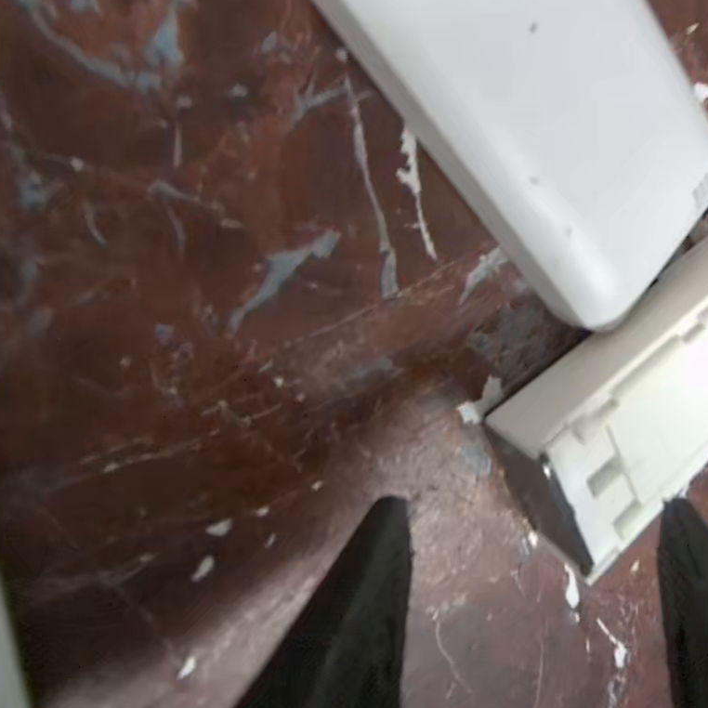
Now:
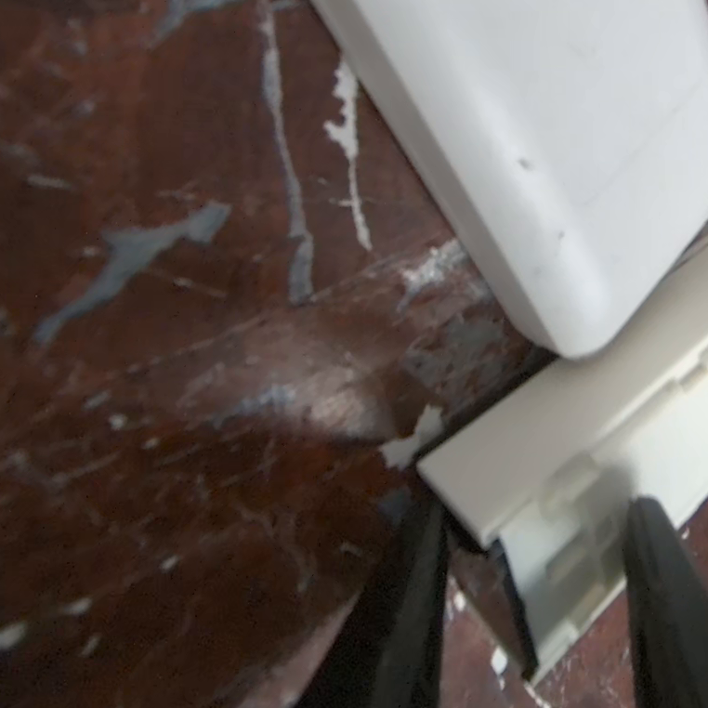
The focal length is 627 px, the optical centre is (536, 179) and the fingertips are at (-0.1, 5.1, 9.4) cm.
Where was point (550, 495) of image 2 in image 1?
[583, 421]
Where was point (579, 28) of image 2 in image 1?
[562, 81]
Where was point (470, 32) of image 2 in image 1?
[482, 94]
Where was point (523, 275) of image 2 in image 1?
[546, 265]
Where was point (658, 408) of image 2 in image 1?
[665, 357]
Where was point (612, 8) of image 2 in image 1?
[586, 64]
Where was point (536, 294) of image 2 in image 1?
[558, 279]
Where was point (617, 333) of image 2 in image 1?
[630, 308]
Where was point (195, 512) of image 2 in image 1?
[331, 449]
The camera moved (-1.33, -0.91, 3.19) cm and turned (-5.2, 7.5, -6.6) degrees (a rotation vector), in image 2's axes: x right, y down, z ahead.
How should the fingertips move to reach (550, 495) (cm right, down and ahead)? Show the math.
In image 1: (583, 421)
Lens distortion: small
Corrected for the turn = (583, 421) rotated by (5.2, -7.5, 6.6) degrees = (477, 357)
Parallax in y = 357 - 495 = -138 px
Pixels from centre = 357 - 179 = 178 px
Depth = (focal length · move down - pixels from centre · move ahead) / parallax = (627 · (-0.91) - 178 · 3.19) / (-138) = (-570.57 - 567.82) / (-138) = -1138.39 / (-138) = 8.2 cm
Right of the camera ≈ 0.2 cm
Down from the camera ≈ 3.9 cm
Offset = (right, down, depth) - fingertips = (0.2, 3.9, 8.2) - (-0.1, 5.1, 9.4) = (0.3, -1.2, -1.2) cm
If I closed now, would that point be between the fingertips? maybe
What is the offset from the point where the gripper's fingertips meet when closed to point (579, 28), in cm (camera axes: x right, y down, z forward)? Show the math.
In image 1: (562, 81)
Lens distortion: small
Corrected for the turn = (562, 81) rotated by (5.2, -7.5, 6.6) degrees = (494, 20)
Parallax in x = 494 - 579 = -85 px
Pixels from centre = 494 - 536 = -42 px
Depth = (focal length · move right - pixels from centre · move ahead) / parallax = (627 · (-1.33) - (-42) · 3.19) / (-85) = (-833.91 - (-133.98)) / (-85) = -699.93 / (-85) = 8.2 cm
Right of the camera = (x - centre x) · depth / focal length = (579 - 536) · 8.2 / 627 = 0.6 cm
Down from the camera = (y - centre y) · depth / focal length = (28 - 179) · 8.2 / 627 = -2.0 cm
Offset = (right, down, depth) - fingertips = (0.6, -2.0, 8.2) - (-0.1, 5.1, 9.4) = (0.7, -7.1, -1.2) cm
If I closed now, would that point be between the fingertips? no
